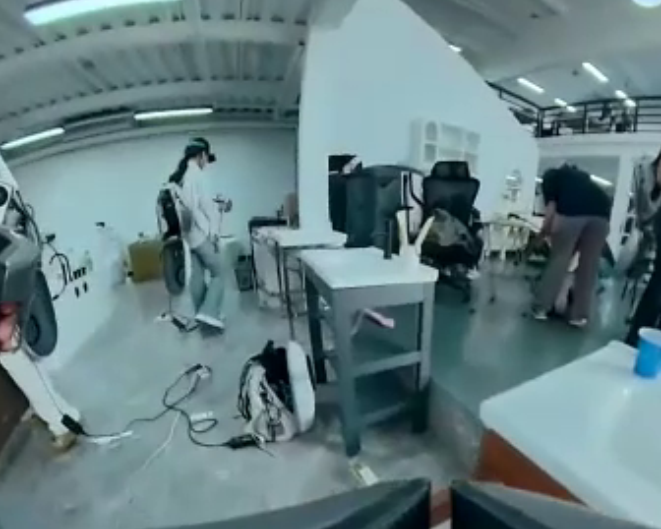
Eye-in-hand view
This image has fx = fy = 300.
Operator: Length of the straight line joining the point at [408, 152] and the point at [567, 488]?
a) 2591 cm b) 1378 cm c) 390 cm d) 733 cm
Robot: c
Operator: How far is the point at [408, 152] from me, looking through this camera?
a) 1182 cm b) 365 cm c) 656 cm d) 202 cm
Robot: b
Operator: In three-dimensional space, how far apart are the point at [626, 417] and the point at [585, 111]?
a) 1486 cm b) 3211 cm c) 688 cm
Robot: c
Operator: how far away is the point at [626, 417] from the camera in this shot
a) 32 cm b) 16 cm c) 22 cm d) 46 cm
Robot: c
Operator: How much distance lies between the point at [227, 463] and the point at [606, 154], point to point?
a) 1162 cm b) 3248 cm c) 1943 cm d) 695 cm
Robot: d
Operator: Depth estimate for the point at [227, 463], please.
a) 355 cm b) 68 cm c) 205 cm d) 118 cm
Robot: d
